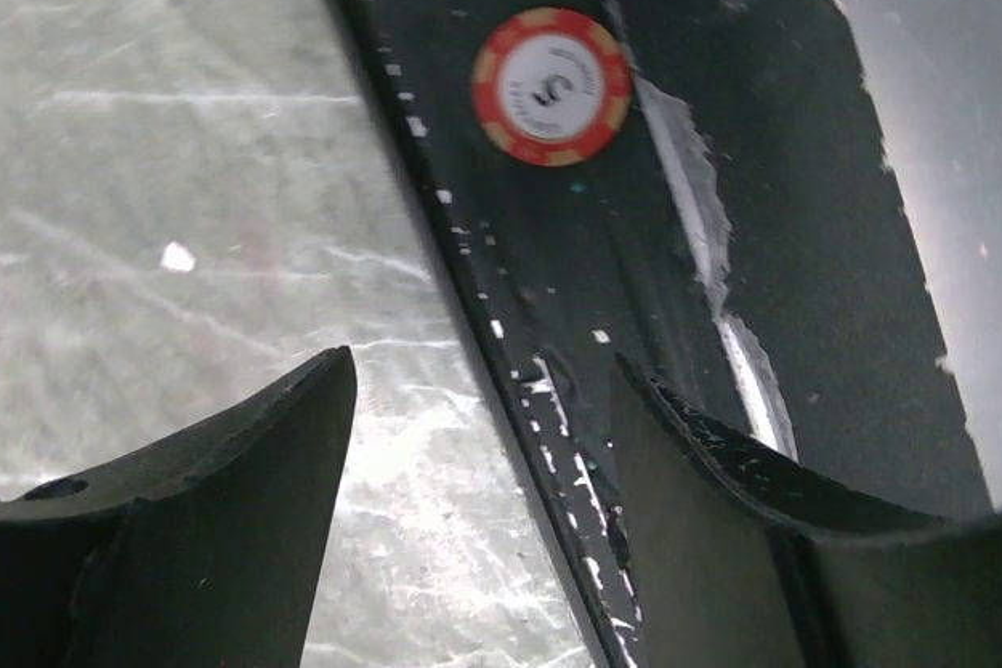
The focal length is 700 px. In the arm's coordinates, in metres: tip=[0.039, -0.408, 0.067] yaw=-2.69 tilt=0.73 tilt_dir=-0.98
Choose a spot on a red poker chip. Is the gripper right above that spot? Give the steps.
Red poker chip: pixel (550, 71)
Spot straight below the gripper: (510, 319)
Offset right in the image ≈ 0.011 m
Offset up in the image ≈ 0.068 m
Image right, in the arm's axes = (cos(yaw), sin(yaw)) = (cos(-2.69), sin(-2.69)) = (-0.900, -0.436)
Image up, in the arm's axes = (-sin(yaw), cos(yaw)) = (0.436, -0.900)
Move = offset right × image right + offset up × image up = 0.011 × (-0.900, -0.436) + 0.068 × (0.436, -0.900) = (0.020, -0.066) m
Target = tip + move = (0.039, -0.408) + (0.020, -0.066) = (0.059, -0.474) m
Distance to move = √(0.020² + (-0.066)²) = 0.069 m
Lined up (within 0.02 m)? 0.069 ≥ 0.02, so no
